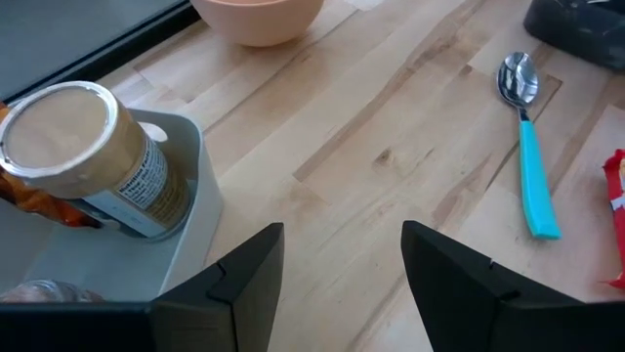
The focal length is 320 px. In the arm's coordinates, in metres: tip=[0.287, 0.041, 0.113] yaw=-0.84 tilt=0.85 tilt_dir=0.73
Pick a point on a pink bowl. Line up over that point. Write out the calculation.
Pink bowl: pixel (257, 22)
Where the gripper would land: (329, 294)
Error right in the picture: about -0.063 m
Error up in the picture: about 0.222 m
Picture right, in the arm's axes = (cos(yaw), sin(yaw)) = (cos(-0.84), sin(-0.84)) = (0.667, -0.745)
Picture up, in the arm's axes = (-sin(yaw), cos(yaw)) = (0.745, 0.667)
Move = error right * picture right + error up * picture up = -0.063 * (0.667, -0.745) + 0.222 * (0.745, 0.667) = (0.123, 0.195) m
New position = tip + move = (0.287, 0.041) + (0.123, 0.195) = (0.410, 0.236) m
Length of the move = sqrt(0.123^2 + 0.195^2) = 0.231 m
Lined up before the move (within 0.02 m)? 0.231 >= 0.02, so no
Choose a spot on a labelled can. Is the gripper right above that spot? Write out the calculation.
Labelled can: pixel (81, 152)
Where the gripper would land: (329, 294)
Error right in the picture: about -0.121 m
Error up in the picture: about 0.046 m
Picture right, in the arm's axes = (cos(yaw), sin(yaw)) = (cos(-0.84), sin(-0.84)) = (0.667, -0.745)
Picture up, in the arm's axes = (-sin(yaw), cos(yaw)) = (0.745, 0.667)
Move = error right * picture right + error up * picture up = -0.121 * (0.667, -0.745) + 0.046 * (0.745, 0.667) = (-0.046, 0.121) m
New position = tip + move = (0.287, 0.041) + (-0.046, 0.121) = (0.241, 0.162) m
Length of the move = sqrt((-0.046)^2 + 0.121^2) = 0.129 m
Lined up (within 0.02 m)? 0.129 >= 0.02, so no
